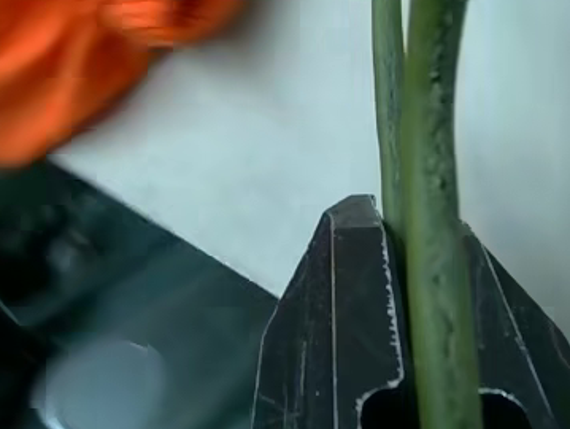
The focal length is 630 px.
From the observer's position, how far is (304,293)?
0.071 metres

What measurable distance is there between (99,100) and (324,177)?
0.070m

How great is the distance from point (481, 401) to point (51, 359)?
365 millimetres

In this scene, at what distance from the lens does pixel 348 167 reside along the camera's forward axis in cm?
16.2

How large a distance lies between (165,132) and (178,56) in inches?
0.89

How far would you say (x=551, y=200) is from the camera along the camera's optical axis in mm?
143

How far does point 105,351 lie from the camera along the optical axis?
0.375 meters

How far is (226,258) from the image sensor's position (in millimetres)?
177

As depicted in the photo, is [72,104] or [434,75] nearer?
[434,75]

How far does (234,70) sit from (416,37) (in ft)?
0.404

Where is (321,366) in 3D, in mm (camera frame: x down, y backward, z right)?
(15, -62, 4)

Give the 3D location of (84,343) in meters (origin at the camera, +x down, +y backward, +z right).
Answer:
(0.075, -0.383, -0.115)

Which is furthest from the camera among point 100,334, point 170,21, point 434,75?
point 100,334

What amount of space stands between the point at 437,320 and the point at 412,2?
0.102ft

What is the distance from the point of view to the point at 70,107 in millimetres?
185

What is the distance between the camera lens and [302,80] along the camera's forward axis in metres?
0.168

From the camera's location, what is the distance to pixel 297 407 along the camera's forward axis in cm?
6.0

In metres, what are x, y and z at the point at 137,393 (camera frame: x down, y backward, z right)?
(0.097, -0.360, -0.080)

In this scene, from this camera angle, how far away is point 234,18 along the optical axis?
0.577 ft

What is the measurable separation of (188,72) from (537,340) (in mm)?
142

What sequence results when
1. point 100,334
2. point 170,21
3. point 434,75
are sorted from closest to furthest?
point 434,75 < point 170,21 < point 100,334

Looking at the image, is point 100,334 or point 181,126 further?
point 100,334

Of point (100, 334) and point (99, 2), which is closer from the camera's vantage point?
point (99, 2)
